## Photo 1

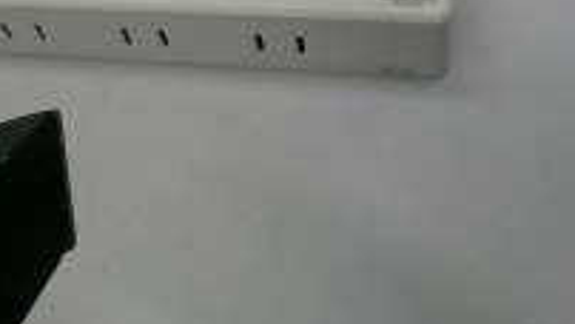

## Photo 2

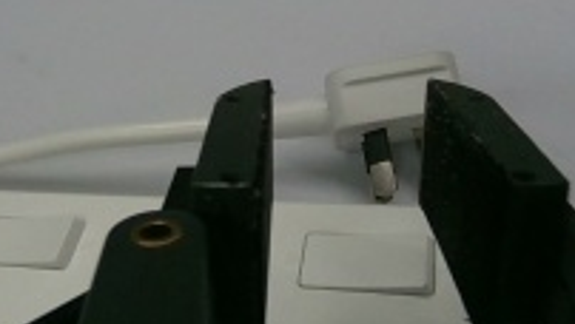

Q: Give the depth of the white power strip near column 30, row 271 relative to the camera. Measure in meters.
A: around 0.158 m
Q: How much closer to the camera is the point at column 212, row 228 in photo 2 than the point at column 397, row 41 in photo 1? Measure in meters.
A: 0.097 m
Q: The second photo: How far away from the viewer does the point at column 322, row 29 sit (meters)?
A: around 0.229 m
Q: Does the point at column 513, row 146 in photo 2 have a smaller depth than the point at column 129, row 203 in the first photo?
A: yes
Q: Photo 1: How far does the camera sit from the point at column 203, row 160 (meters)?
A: around 0.178 m
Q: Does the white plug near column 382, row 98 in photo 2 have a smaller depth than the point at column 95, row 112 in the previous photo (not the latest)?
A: yes
